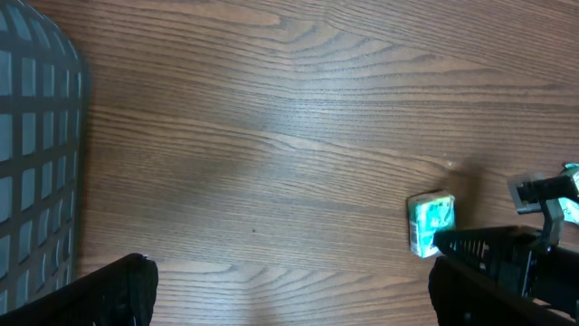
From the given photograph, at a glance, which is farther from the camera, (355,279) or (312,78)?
(355,279)

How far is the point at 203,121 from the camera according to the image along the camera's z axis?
12.38 inches

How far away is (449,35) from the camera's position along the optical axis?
1.114ft

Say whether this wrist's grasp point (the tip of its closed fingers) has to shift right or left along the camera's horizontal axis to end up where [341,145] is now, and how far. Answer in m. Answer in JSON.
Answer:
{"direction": "right", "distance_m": 0.060}

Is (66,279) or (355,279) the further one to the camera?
(355,279)

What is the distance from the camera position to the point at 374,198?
1.192 ft

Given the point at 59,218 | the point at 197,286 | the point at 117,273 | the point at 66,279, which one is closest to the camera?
the point at 117,273

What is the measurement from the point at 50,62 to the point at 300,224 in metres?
0.276

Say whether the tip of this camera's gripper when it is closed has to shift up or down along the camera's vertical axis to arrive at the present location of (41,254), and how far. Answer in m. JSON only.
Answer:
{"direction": "down", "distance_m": 0.036}

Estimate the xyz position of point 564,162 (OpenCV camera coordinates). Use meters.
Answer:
(0.376, -0.002, 0.398)

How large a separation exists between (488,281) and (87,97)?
0.346m

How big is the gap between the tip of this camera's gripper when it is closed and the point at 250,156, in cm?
24.2

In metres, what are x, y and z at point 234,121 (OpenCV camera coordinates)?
(-0.061, -0.046, 0.320)

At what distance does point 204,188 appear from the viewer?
328 millimetres

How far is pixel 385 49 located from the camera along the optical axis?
0.331 m

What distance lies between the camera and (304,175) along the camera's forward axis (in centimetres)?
34.3

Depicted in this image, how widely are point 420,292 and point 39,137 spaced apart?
0.448m

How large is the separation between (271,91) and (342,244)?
0.203 metres

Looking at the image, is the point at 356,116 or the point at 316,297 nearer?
the point at 356,116

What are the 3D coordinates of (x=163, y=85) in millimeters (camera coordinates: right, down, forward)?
(-131, -81, 302)

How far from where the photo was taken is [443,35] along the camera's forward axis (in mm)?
339

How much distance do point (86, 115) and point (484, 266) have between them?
0.440 meters

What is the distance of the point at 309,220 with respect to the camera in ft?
1.165

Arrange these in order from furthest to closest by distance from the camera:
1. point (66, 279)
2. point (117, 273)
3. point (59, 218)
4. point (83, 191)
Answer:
point (83, 191)
point (66, 279)
point (59, 218)
point (117, 273)

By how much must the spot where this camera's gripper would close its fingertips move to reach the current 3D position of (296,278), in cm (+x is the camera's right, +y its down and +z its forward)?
(0.8, 10.9, 27.2)

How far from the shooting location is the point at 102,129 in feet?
0.986

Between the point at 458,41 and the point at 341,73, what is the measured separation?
0.148 meters
